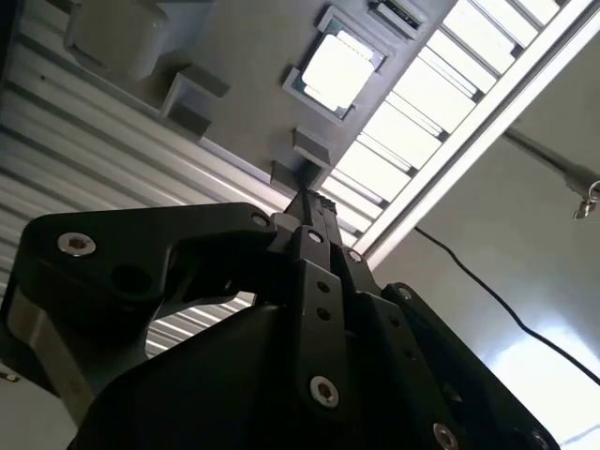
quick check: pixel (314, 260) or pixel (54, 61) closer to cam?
Pixel (314, 260).

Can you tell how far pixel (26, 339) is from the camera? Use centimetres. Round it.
7 centimetres.

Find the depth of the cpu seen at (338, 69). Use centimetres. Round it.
27 centimetres.

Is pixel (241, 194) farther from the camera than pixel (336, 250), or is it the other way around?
Pixel (241, 194).

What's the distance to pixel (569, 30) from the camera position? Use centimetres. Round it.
27 centimetres.

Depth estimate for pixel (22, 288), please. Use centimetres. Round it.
7 centimetres.

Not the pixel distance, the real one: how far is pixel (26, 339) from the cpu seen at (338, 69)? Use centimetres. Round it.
25 centimetres.

